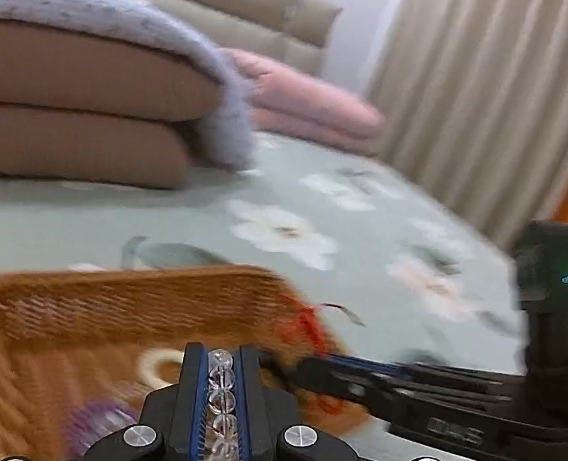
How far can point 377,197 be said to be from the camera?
3.789 feet

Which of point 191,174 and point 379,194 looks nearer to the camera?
point 191,174

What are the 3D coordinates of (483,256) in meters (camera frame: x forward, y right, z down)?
(1.118, 0.594, 0.071)

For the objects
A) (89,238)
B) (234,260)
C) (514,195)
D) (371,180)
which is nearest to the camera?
(89,238)

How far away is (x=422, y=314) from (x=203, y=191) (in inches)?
16.59

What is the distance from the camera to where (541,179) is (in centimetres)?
159.2

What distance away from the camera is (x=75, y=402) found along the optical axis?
0.812 ft

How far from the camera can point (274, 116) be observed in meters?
1.366

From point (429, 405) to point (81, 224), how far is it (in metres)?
0.457

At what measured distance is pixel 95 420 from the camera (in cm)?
22.5

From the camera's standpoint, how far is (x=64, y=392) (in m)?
0.249

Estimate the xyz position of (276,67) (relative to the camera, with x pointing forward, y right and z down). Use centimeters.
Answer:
(133.5, -1.4, -55.6)

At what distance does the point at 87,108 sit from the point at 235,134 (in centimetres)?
29.5

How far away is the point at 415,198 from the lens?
4.514 ft

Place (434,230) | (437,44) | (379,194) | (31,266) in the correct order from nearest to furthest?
(31,266), (434,230), (379,194), (437,44)

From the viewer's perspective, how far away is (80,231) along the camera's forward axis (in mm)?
453

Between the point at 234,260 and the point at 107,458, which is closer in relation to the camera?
the point at 107,458

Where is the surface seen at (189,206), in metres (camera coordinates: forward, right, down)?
(0.630, -0.146, -0.037)

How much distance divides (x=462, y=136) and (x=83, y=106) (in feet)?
6.119

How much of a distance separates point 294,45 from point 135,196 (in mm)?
1600

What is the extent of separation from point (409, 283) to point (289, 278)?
26.9cm

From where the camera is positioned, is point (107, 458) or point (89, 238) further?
point (89, 238)

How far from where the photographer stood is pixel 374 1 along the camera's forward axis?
2.210 m
